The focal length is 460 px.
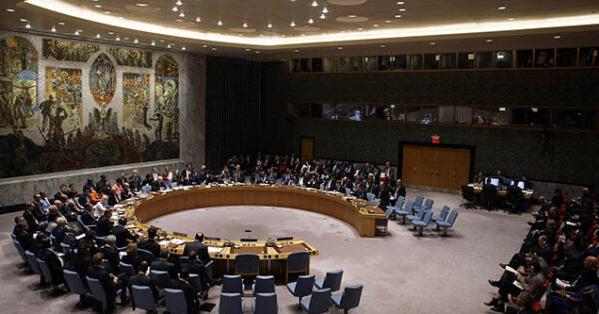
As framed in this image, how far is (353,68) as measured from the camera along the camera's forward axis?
21359 millimetres

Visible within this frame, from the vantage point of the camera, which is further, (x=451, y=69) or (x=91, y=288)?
(x=451, y=69)

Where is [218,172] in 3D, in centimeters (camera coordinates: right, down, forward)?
(-393, 77, 2212)

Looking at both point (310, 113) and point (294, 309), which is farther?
point (310, 113)

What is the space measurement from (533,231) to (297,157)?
13.4 metres

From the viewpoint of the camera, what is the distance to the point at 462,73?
61.5 ft

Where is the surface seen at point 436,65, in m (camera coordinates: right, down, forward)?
(5.81, -3.89, 19.39)

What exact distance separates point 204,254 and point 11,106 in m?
9.90

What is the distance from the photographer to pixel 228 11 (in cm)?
1216

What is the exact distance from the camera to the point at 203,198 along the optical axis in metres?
15.9

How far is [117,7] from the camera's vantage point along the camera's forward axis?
11.9m

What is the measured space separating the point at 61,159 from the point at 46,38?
412 cm

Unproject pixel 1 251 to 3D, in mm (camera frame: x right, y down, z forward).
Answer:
(-6999, 2228, 10758)

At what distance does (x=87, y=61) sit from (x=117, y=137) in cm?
308

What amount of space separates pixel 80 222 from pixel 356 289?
280 inches

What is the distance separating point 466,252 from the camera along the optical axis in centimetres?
1166

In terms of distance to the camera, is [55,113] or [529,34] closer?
[529,34]

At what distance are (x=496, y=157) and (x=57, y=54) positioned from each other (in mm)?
16694

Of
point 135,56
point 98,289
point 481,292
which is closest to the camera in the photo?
point 98,289

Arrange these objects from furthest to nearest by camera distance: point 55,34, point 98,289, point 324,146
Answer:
point 324,146, point 55,34, point 98,289

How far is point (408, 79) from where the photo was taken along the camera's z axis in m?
20.0

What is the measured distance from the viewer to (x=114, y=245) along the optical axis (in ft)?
28.2

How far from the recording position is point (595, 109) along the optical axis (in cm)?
1631
